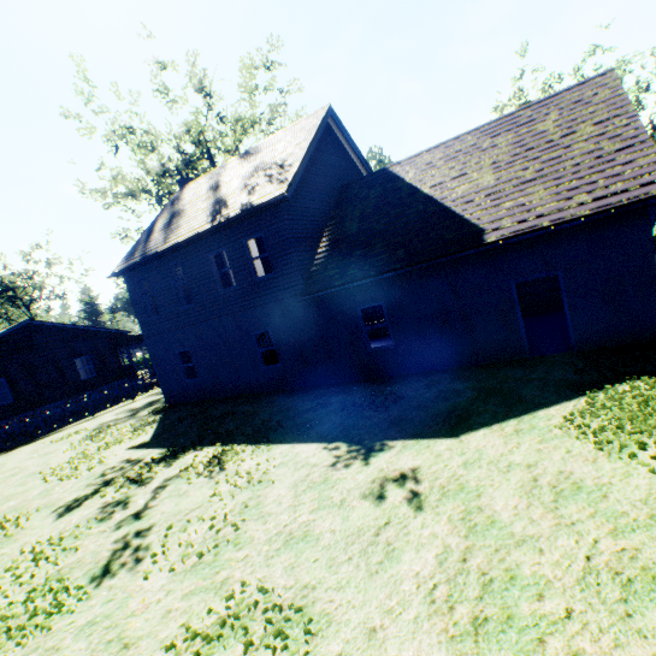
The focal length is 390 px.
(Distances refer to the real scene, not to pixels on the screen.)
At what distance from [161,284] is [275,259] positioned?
263 inches

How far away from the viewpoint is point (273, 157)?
666 inches

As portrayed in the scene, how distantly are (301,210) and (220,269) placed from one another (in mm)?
4320

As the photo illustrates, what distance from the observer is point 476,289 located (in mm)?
11059

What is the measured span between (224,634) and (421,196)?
1325cm

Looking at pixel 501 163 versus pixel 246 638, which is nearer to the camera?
pixel 246 638

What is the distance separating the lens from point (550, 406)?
729cm

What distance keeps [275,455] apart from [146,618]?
4281mm

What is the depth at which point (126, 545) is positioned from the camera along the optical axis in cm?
670

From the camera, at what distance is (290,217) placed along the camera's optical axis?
14.2m

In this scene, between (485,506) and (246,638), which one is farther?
(485,506)

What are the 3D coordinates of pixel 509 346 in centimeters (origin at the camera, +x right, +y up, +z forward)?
(529, -52, 1090)

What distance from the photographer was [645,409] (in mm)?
5999

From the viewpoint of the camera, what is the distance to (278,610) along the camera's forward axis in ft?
13.6

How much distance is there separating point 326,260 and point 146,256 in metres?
8.80

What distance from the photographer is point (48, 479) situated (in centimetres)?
1229

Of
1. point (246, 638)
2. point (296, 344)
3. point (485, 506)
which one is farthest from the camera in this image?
point (296, 344)

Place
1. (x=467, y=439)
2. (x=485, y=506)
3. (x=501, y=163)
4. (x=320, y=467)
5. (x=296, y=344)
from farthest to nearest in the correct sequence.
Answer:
(x=296, y=344) → (x=501, y=163) → (x=320, y=467) → (x=467, y=439) → (x=485, y=506)

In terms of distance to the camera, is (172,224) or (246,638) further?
(172,224)

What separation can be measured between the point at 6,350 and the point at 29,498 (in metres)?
18.6

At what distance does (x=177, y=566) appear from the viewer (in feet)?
18.6

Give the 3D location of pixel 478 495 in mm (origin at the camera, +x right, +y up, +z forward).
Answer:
(2112, -2338, 5214)

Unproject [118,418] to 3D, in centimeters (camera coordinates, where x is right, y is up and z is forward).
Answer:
(-1059, -461, 2003)
